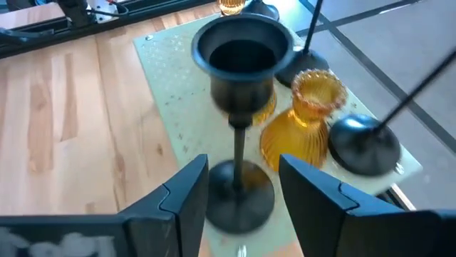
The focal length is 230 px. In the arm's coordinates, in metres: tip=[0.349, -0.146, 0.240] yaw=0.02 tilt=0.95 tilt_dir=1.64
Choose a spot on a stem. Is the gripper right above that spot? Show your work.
Stem: at (444, 65)
Spot straight below the gripper: (247, 216)
Offset right in the image ≈ 0.120 m
Offset up in the image ≈ 0.064 m
Image right, in the arm's axes = (cos(yaw), sin(yaw)) = (cos(0.02), sin(0.02)) = (1.000, 0.020)
Image up, in the arm's axes = (-sin(yaw), cos(yaw)) = (-0.020, 1.000)
Move = offset right × image right + offset up × image up = 0.120 × (1.000, 0.020) + 0.064 × (-0.020, 1.000) = (0.119, 0.066) m
Target = tip + move = (0.349, -0.146) + (0.119, 0.066) = (0.468, -0.080) m
Distance to move = √(0.119² + 0.066²) = 0.136 m
Lined up (within 0.02 m)? 0.136 ≥ 0.02, so no
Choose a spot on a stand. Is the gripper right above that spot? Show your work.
Stand: at (308, 60)
Spot straight below the gripper: (247, 216)
Offset right in the image ≈ 0.078 m
Offset up in the image ≈ 0.170 m
Image right, in the arm's axes = (cos(yaw), sin(yaw)) = (cos(0.02), sin(0.02)) = (1.000, 0.020)
Image up, in the arm's axes = (-sin(yaw), cos(yaw)) = (-0.020, 1.000)
Move = offset right × image right + offset up × image up = 0.078 × (1.000, 0.020) + 0.170 × (-0.020, 1.000) = (0.075, 0.172) m
Target = tip + move = (0.349, -0.146) + (0.075, 0.172) = (0.424, 0.026) m
Distance to move = √(0.075² + 0.172²) = 0.188 m
Lined up (within 0.02 m)? 0.188 ≥ 0.02, so no
